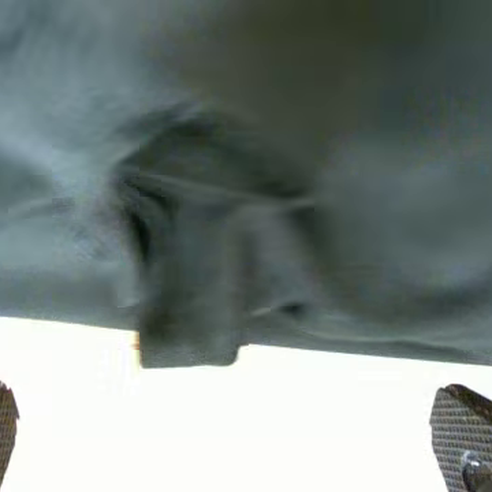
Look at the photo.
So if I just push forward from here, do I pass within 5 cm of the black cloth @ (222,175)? Yes.
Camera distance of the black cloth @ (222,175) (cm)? The black cloth @ (222,175) sits about 14.8 cm away.
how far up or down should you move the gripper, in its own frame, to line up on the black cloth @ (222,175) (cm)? For the arm to point straight at the black cloth @ (222,175), its up/down shift in the gripper frame is 3.0 cm up.
